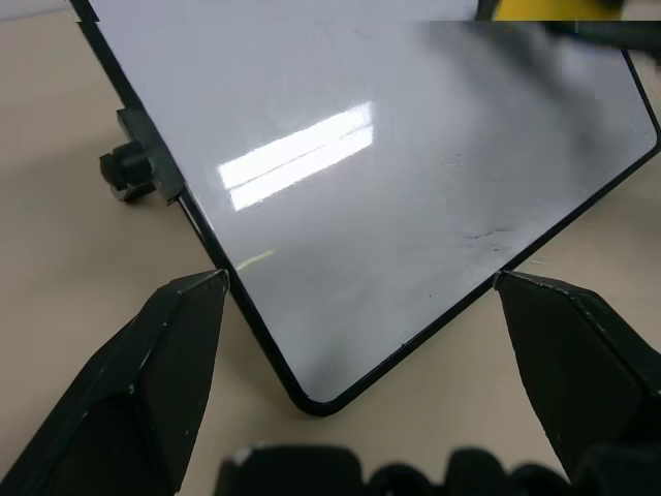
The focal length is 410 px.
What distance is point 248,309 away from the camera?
129 millimetres

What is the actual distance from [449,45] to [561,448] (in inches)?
6.23

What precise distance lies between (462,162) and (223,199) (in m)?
0.099

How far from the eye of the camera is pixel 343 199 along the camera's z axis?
145mm

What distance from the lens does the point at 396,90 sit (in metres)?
0.159

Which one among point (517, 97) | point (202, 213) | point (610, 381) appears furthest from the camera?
point (517, 97)

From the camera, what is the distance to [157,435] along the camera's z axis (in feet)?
0.209

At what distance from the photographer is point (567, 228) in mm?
225

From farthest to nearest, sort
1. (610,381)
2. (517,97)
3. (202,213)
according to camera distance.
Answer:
1. (517,97)
2. (202,213)
3. (610,381)

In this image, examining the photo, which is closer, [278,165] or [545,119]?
[278,165]

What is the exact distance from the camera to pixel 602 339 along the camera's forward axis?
0.222ft

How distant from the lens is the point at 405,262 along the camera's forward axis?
15.3 cm

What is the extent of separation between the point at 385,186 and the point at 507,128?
0.072m

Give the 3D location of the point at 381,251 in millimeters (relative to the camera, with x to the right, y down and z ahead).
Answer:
(19, 1, 150)

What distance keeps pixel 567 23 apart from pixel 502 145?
0.275ft

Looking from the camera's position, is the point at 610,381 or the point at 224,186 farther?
the point at 224,186

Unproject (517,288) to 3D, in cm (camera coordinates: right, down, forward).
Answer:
(4.4, 0.9, 9.5)

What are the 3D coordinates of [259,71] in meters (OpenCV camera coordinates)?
(-0.024, -0.061, 0.138)

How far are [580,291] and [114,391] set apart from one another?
3.26 inches

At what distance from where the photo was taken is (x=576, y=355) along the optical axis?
0.240 feet

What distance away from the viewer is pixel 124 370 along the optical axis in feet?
0.199

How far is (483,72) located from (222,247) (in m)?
0.137

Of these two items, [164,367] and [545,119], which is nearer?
[164,367]
